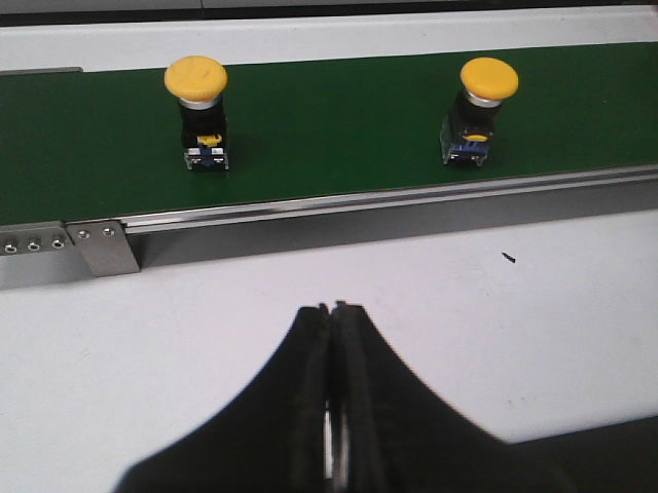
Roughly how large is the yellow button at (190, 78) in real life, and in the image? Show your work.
Actual size: about 3.8 cm
Edges: (165, 78), (227, 78)
Apparent size = 227 - 165 = 62 px
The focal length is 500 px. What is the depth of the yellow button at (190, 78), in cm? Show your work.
Depth = focal length * actual size / apparent size = 500 * 3.8 / 62 = 30.6 cm
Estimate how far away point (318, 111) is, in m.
0.410
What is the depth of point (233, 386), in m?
0.348
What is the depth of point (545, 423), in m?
0.352
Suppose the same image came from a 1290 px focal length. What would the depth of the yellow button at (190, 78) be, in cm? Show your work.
Depth = focal length * actual size / apparent size = 1290 * 3.8 / 62 = 79.1 cm
